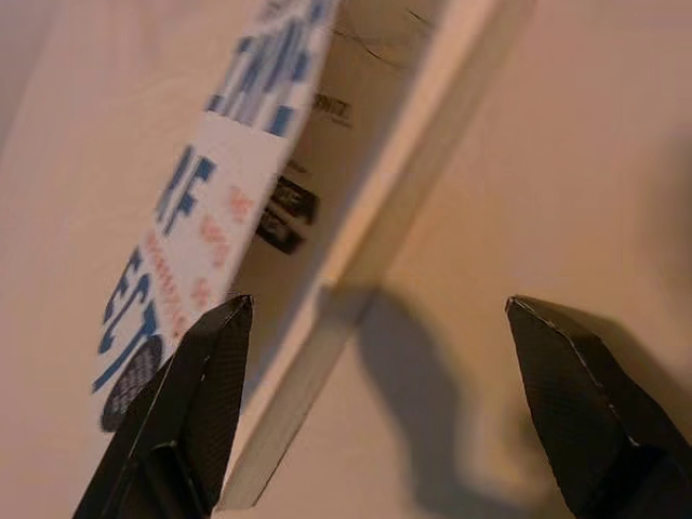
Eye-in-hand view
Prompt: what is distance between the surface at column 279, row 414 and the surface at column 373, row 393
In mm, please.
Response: Approx. 31 millimetres.

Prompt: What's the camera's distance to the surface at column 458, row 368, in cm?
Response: Approx. 11.2 centimetres.

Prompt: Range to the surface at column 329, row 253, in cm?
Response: Approx. 13.0 centimetres.

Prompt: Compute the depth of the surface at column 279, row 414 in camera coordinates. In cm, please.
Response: Approx. 13.5 centimetres.

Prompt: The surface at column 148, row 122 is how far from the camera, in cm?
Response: Approx. 26.3 centimetres.

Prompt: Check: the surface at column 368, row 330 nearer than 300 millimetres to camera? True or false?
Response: True.

